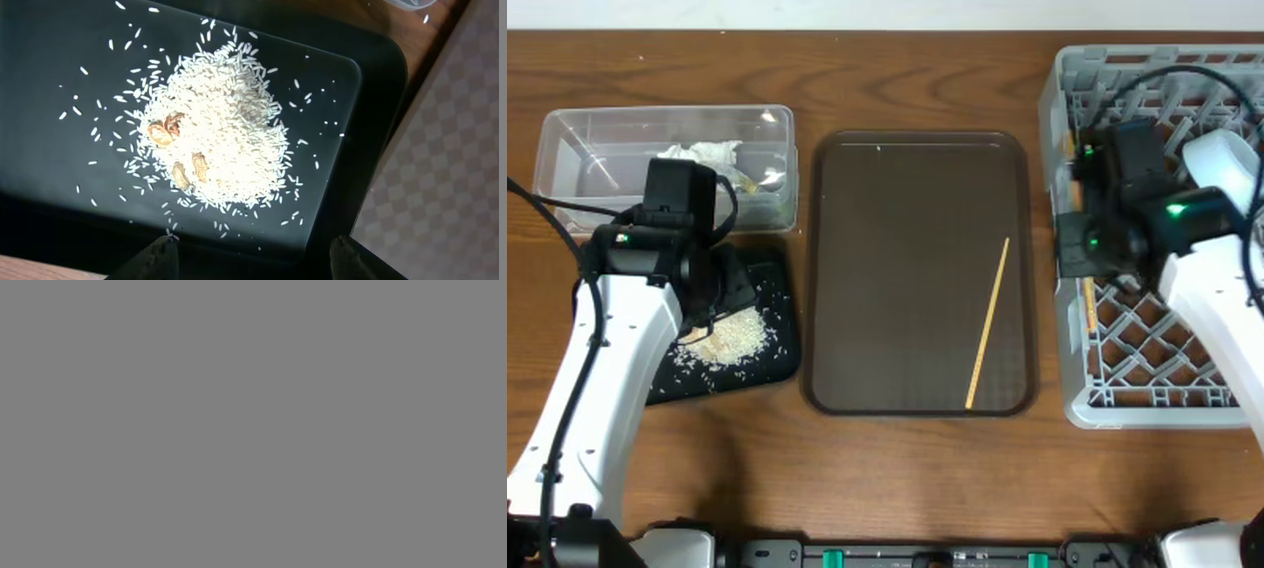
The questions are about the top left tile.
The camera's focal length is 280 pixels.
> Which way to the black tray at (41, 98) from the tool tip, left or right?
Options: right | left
left
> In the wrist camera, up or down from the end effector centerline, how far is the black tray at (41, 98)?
Up 0.020 metres.
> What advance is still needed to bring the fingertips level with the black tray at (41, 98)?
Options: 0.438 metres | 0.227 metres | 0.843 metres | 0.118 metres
0.118 metres
